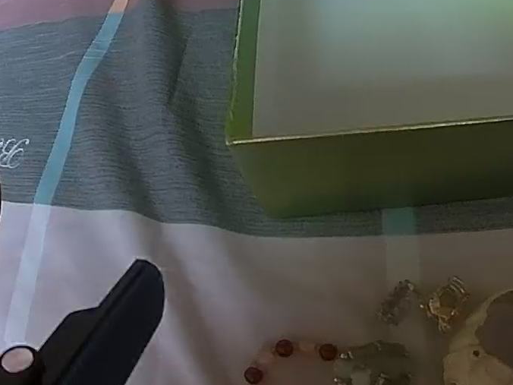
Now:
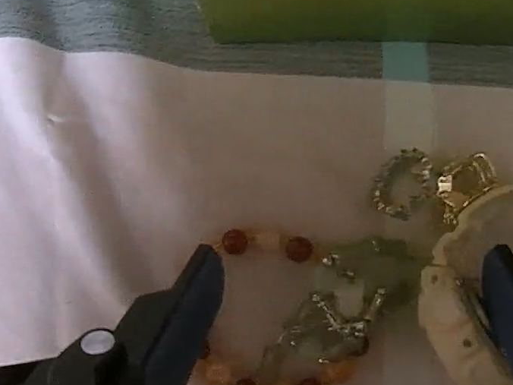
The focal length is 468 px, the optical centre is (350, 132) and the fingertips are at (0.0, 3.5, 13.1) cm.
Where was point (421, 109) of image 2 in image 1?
[411, 253]
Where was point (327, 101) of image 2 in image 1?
[346, 253]
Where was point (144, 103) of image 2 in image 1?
[221, 260]
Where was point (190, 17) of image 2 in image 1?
[248, 200]
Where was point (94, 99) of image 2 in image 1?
[186, 256]
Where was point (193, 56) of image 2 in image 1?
[253, 227]
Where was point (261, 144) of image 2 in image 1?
[301, 285]
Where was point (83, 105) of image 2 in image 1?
[178, 260]
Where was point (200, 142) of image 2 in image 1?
[260, 284]
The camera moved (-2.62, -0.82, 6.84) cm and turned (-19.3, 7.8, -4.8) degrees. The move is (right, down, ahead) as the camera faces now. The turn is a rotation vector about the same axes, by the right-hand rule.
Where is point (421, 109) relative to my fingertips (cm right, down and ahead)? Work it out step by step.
Same point in image 1: (411, 253)
Lens distortion: small
With the camera's turn undone = (411, 253) rotated by (19.3, -7.8, 4.8) degrees = (342, 94)
Parallax in x = 342 − 421 = -79 px
Pixels from centre = 342 − 350 = -8 px
Depth = (focal length × move right − pixels from centre × move ahead) / parallax = (468 × (-2.62) − (-8) × 6.84) / (-79) = (-1226.16 − (-54.72)) / (-79) = -1171.44 / (-79) = 14.8 cm
Right of the camera = (x − centre x) × depth / focal length = (421 − 350) × 14.8 / 468 = 2.2 cm
Down from the camera = (y − centre y) × depth / focal length = (109 − 132) × 14.8 / 468 = -0.7 cm
Offset = (right, down, depth) − fingertips = (2.2, -0.7, 14.8) − (0.0, 3.5, 13.1) = (2.2, -4.2, 1.7) cm
Between the fingers? no
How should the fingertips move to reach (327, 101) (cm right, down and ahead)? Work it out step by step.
Same point in image 1: (346, 253)
Lens distortion: small
With the camera's turn undone = (346, 253) rotated by (19.3, -7.8, 4.8) degrees = (279, 90)
Parallax in x = 279 − 327 = -48 px
Pixels from centre = 279 − 350 = -71 px
Depth = (focal length × move right − pixels from centre × move ahead) / parallax = (468 × (-2.62) − (-71) × 6.84) / (-48) = (-1226.16 − (-485.64)) / (-48) = -740.52 / (-48) = 15.4 cm
Right of the camera = (x − centre x) × depth / focal length = (327 − 350) × 15.4 / 468 = -0.8 cm
Down from the camera = (y − centre y) × depth / focal length = (101 − 132) × 15.4 / 468 = -1.0 cm
Offset = (right, down, depth) − fingertips = (-0.8, -1.0, 15.4) − (0.0, 3.5, 13.1) = (-0.8, -4.5, 2.3) cm
Between the fingers? no
